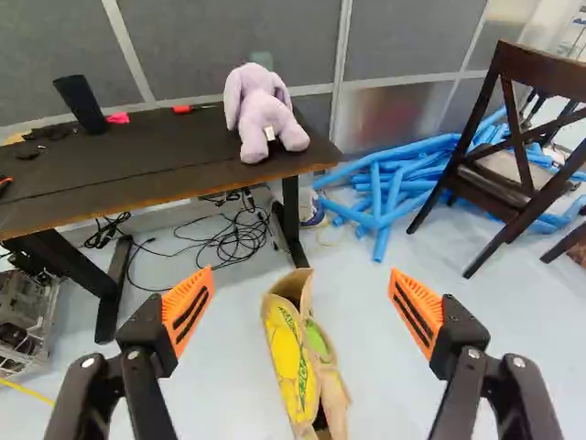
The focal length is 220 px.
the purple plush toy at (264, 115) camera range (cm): 56.7
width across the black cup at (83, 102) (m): 0.082
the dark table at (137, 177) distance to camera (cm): 57.1
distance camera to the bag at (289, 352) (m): 0.723
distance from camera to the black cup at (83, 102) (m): 0.661
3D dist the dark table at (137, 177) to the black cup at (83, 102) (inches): 14.4
